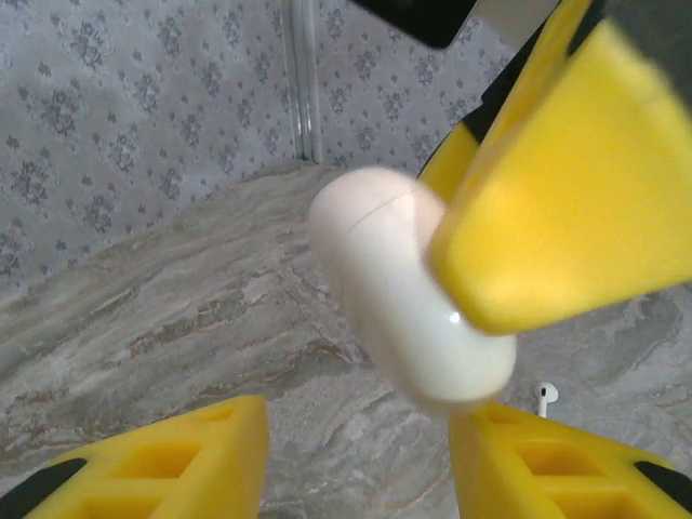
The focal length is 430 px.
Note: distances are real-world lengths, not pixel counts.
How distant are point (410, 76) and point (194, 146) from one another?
0.370m

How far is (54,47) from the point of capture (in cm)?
46.6

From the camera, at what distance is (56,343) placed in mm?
397

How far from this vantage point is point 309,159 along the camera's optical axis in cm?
87.3

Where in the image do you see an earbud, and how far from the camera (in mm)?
[548, 395], 320 mm

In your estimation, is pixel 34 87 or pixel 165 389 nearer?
pixel 165 389

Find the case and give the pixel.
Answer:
(406,293)

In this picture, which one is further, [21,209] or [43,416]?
[21,209]

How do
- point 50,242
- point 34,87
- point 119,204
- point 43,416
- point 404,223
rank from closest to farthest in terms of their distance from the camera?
point 404,223, point 43,416, point 34,87, point 50,242, point 119,204

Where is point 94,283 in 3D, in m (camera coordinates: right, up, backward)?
(-0.292, -0.027, -0.479)

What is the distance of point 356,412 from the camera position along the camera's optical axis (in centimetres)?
32.4

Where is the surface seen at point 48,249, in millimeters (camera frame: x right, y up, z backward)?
(-369, 13, -511)

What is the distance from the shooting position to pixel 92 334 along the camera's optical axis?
1.331ft

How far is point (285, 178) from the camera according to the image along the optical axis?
28.56 inches

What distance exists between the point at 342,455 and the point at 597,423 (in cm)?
18.9

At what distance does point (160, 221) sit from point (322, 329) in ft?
1.112

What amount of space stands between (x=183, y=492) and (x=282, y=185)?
0.671 meters

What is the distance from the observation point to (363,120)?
0.792m

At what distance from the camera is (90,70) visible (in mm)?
502
